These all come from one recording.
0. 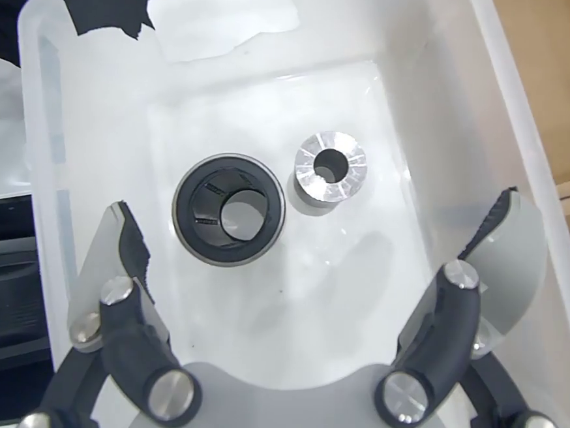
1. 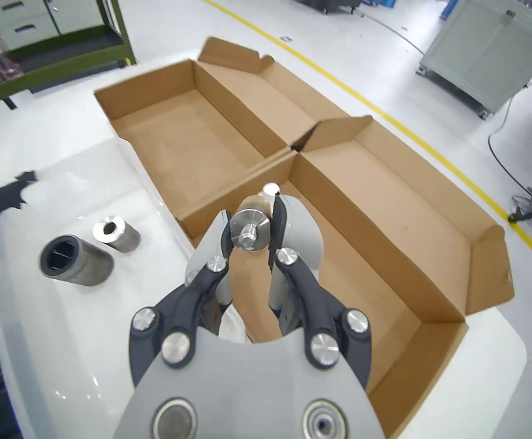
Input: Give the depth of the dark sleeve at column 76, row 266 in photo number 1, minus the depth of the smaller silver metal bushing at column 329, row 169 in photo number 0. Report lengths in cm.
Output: 4.1 cm
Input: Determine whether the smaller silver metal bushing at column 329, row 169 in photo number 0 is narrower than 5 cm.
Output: Yes
